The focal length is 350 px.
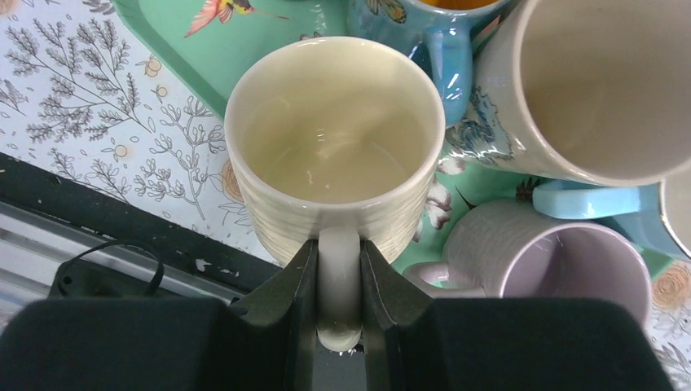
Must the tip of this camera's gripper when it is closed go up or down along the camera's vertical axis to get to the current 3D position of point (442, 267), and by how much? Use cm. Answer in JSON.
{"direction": "down", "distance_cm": 3.1}

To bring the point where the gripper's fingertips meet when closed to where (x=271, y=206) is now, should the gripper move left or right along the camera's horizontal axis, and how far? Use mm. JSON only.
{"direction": "left", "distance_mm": 26}

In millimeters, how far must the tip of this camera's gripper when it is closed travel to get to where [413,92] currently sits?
75

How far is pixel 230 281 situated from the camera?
0.285 m

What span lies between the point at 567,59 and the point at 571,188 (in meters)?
0.079

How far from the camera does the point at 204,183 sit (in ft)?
0.877

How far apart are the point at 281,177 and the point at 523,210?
154 millimetres

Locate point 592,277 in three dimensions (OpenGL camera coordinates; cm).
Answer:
(16.4, -5.2, -23.2)

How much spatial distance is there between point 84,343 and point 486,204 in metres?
0.269

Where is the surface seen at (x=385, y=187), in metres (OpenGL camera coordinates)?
(0.021, 0.006, -0.195)

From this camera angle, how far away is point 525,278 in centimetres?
27.6

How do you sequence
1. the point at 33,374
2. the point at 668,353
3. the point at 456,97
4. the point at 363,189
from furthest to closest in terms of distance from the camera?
the point at 668,353 → the point at 363,189 → the point at 456,97 → the point at 33,374

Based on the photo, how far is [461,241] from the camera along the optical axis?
249 millimetres

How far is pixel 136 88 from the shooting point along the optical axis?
25.9 centimetres

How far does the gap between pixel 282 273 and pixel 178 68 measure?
214 millimetres

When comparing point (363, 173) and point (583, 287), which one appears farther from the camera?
point (583, 287)

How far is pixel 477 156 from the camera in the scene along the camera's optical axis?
0.665ft

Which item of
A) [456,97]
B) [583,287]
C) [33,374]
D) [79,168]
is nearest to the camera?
[33,374]

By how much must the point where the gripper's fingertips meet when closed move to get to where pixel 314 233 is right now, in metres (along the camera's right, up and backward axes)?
(-0.011, 0.005, 0.010)

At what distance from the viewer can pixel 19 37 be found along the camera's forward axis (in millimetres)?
254

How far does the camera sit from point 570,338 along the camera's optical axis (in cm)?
3.1

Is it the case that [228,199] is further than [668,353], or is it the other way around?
[668,353]

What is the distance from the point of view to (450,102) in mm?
165

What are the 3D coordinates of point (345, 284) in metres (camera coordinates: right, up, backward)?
(-0.001, -0.030, -0.121)

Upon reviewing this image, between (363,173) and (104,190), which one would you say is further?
(104,190)

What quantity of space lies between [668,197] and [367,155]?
0.146 meters

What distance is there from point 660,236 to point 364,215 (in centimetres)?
15.6
